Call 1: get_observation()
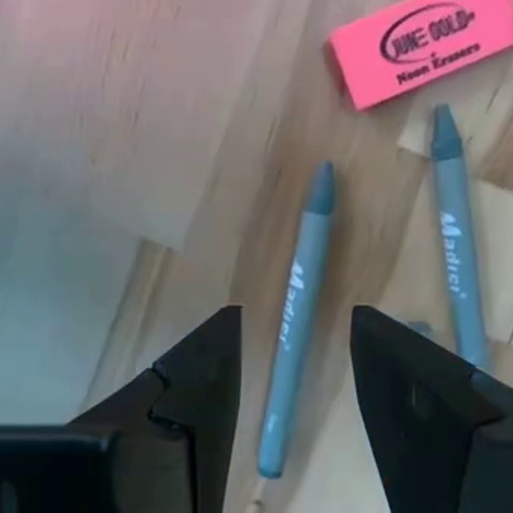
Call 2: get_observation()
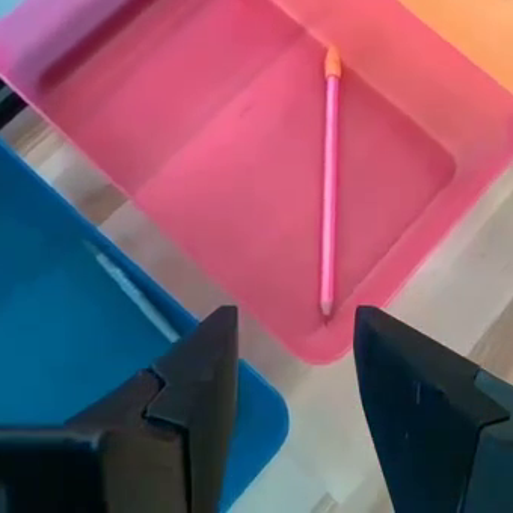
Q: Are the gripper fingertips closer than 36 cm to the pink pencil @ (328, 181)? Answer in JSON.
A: {"estimate": true}
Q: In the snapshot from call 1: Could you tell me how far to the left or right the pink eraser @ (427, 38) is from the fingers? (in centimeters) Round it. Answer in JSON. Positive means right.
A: {"right_cm": 3}
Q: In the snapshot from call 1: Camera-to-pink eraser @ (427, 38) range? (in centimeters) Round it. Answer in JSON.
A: {"estimate_cm": 12}
